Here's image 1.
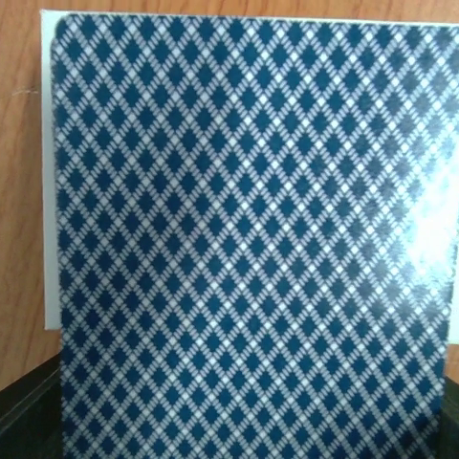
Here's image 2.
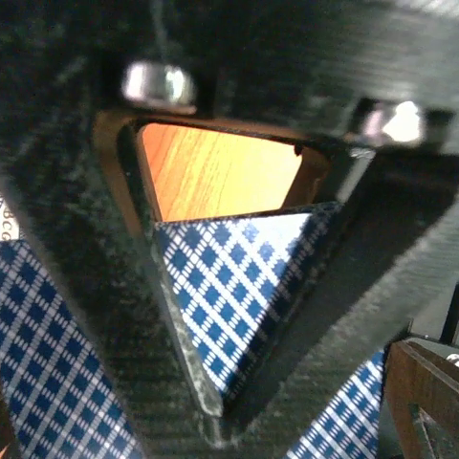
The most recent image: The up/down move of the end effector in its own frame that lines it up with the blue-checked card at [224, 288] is 3.9 cm up.
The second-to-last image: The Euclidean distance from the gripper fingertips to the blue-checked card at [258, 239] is 4.3 cm.
